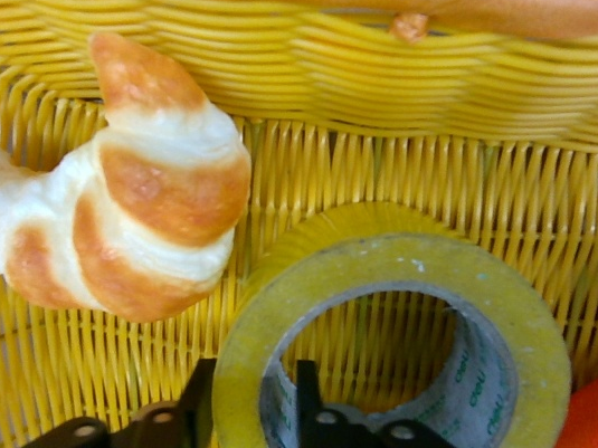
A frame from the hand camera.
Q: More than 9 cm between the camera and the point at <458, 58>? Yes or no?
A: Yes.
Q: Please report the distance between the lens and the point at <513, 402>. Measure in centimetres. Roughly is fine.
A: 14 cm.
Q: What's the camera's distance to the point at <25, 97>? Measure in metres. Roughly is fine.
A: I'd estimate 0.15 m.
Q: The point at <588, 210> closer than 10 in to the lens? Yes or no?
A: Yes.
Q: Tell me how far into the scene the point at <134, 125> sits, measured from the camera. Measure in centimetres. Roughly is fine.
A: Estimated at 12 cm.
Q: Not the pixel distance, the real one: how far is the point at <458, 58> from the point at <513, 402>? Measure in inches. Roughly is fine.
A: Around 4 in, point to point.
